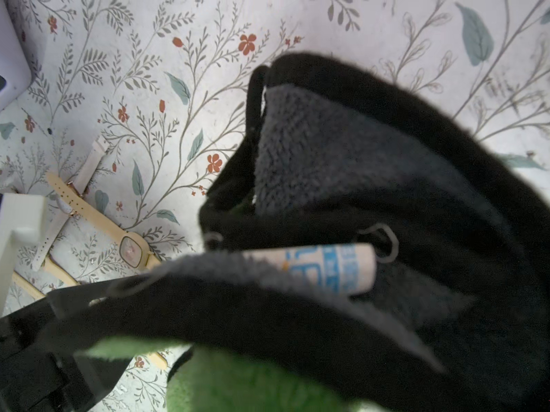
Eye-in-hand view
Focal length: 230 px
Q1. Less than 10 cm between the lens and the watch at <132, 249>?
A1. no

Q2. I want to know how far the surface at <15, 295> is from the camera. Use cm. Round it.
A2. 36 cm

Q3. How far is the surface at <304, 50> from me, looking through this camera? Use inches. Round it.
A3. 6 in

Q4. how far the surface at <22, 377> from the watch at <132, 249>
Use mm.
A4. 123 mm

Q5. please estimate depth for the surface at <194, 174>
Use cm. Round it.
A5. 21 cm

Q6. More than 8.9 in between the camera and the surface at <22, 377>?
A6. no

